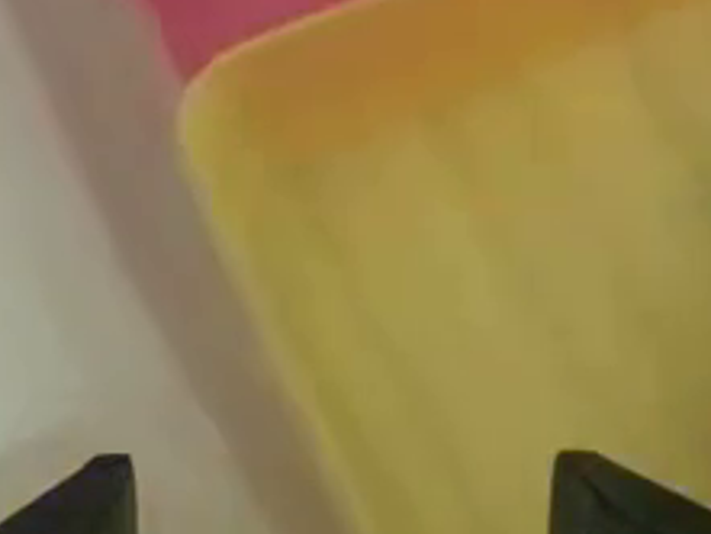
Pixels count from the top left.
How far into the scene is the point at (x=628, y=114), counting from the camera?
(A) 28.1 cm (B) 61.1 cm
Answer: A
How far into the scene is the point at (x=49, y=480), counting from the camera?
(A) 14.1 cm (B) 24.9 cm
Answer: B
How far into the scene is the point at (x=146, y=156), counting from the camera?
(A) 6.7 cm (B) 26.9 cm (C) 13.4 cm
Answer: B
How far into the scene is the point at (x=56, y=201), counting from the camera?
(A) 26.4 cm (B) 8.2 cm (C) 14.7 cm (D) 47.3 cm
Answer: A
